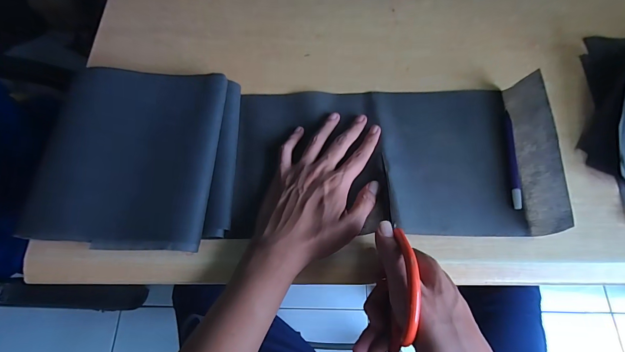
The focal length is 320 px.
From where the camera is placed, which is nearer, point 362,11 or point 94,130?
point 94,130

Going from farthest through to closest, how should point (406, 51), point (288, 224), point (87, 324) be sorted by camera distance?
point (87, 324) > point (406, 51) > point (288, 224)

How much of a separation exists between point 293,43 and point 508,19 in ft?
1.12

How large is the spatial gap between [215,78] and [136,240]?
0.21 m

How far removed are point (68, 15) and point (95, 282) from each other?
147.9cm

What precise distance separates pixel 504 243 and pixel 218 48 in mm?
458

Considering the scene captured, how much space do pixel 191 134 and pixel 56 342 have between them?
51.81 inches

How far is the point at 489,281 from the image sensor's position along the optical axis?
0.36m

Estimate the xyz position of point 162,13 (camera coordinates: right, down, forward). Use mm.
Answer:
(-232, -250, 487)

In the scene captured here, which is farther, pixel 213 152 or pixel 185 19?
pixel 185 19

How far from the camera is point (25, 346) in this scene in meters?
1.09

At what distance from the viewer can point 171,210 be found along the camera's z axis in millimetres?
343

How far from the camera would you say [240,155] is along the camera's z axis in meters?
0.39

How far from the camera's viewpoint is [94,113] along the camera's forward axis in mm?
370

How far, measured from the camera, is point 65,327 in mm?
1201

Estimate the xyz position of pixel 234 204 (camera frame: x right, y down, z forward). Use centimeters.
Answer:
(-9.1, 3.3, 36.6)

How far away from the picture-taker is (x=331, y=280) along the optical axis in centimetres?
35.1

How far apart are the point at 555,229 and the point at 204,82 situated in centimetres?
44.8

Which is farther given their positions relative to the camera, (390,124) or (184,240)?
(390,124)

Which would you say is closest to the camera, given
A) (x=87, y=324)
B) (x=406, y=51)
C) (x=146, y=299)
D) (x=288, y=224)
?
(x=288, y=224)

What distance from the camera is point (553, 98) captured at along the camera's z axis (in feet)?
1.44

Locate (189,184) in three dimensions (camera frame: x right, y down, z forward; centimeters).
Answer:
(-13.9, 1.0, 35.5)

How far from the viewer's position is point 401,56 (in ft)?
1.52
